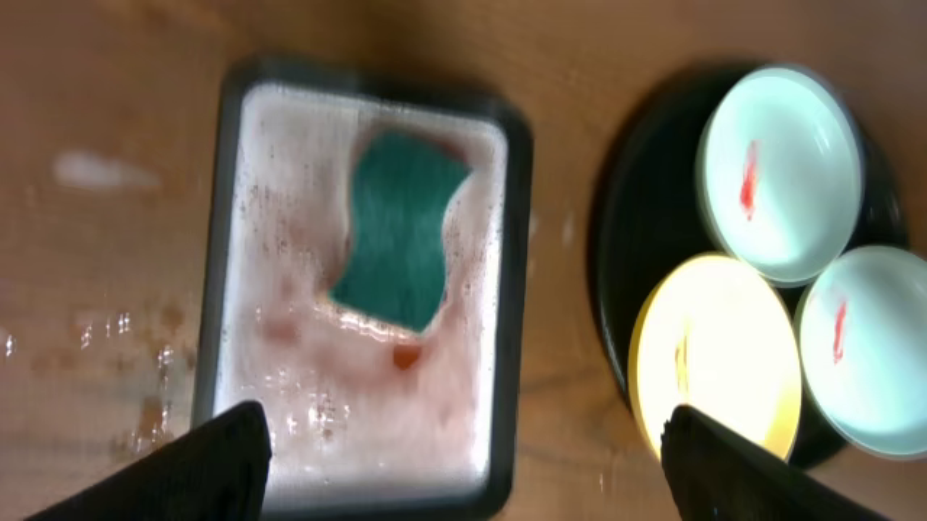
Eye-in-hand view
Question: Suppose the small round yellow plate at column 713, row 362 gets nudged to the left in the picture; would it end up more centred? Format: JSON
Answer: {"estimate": "yes"}

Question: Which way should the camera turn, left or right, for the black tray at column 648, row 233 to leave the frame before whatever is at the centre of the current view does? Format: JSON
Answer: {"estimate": "left"}

